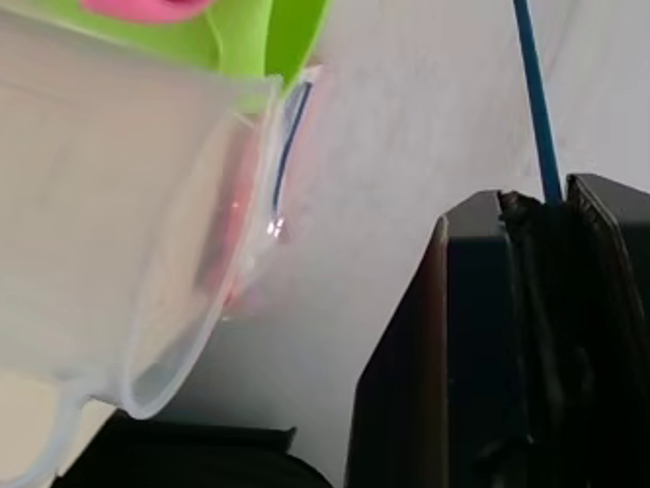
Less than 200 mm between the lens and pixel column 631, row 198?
yes
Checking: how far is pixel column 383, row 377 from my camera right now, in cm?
Pixel column 383, row 377 sits about 6.5 cm away.
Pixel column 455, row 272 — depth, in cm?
6.9 cm, roughly.
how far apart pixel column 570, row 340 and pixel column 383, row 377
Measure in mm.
Roughly 17 mm.
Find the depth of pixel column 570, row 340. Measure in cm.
Around 6.6 cm.
